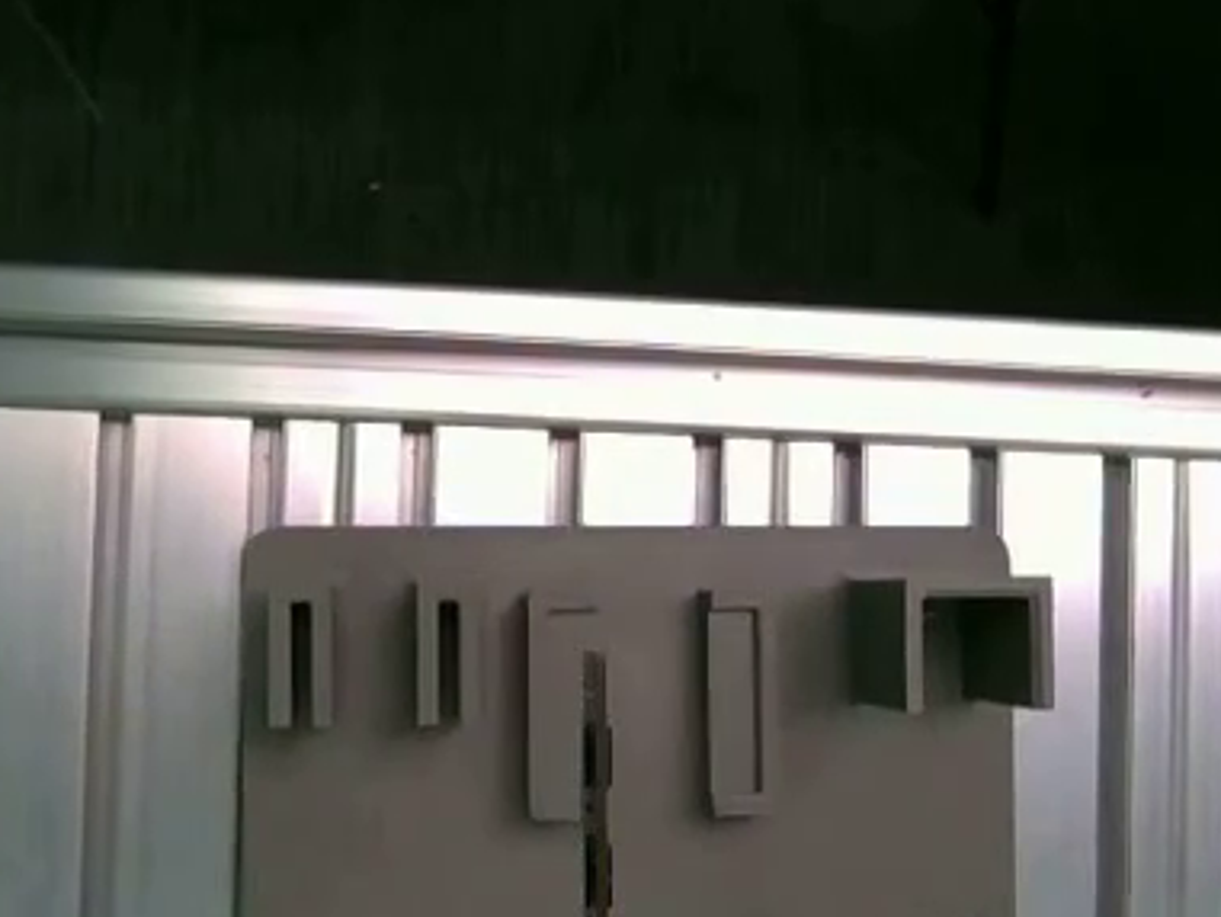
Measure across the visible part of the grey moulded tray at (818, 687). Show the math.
True size ≈ 20.6 cm
Edges: (241, 862), (1014, 862)
Apparent size = 1014 - 241 = 773 px
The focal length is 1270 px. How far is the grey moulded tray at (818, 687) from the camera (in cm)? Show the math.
Depth = focal length × true size / apparent size = 1270 × 20.6 / 773 = 33.8 cm
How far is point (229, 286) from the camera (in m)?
0.33
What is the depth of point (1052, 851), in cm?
35.0
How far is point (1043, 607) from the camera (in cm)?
30.8
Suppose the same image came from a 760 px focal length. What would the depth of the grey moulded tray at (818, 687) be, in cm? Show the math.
Depth = focal length × true size / apparent size = 760 × 20.6 / 773 = 20.3 cm
